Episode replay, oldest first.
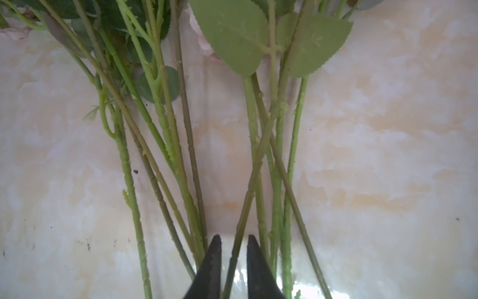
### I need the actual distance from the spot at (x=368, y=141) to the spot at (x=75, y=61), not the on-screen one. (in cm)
25.9 centimetres.

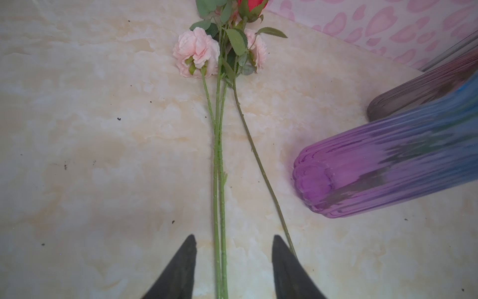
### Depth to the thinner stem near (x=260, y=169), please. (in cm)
25.6 centimetres.

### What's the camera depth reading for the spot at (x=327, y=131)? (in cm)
32.9 centimetres.

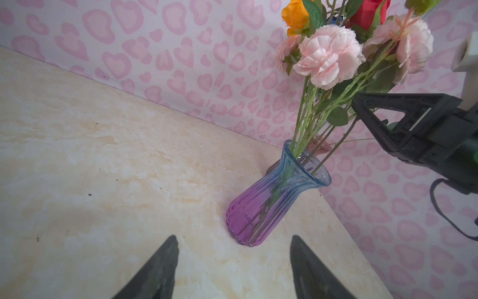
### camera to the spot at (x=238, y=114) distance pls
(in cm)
73.6 centimetres.

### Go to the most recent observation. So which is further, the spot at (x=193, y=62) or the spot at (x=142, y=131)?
The spot at (x=193, y=62).

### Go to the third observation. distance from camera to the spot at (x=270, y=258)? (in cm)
38.4 centimetres.

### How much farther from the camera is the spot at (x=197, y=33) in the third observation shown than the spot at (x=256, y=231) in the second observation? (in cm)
29.2 centimetres.

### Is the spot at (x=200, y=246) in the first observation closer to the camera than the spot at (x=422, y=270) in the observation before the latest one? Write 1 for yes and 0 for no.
1

